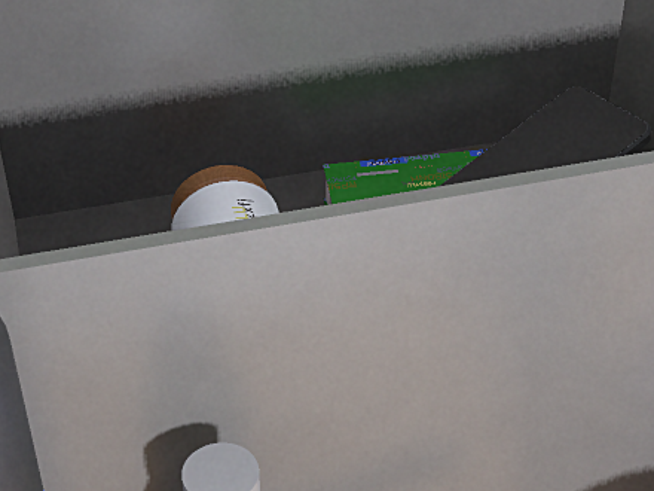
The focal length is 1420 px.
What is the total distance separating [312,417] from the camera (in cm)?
60.8

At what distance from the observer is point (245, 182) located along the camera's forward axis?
0.802 meters

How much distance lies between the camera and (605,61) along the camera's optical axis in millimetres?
904

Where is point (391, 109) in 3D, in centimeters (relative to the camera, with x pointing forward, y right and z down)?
(88.7, 4.0, -8.5)

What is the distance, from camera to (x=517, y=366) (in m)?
0.619

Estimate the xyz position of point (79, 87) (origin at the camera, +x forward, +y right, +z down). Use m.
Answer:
(0.820, -0.142, -0.091)

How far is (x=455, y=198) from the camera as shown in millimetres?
546

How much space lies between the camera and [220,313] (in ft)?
1.819

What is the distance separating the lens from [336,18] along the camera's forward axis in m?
0.833

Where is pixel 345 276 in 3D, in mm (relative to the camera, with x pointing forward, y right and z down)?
(558, 7, 12)

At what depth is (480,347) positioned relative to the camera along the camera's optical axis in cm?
60.5

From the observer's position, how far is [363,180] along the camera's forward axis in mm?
853
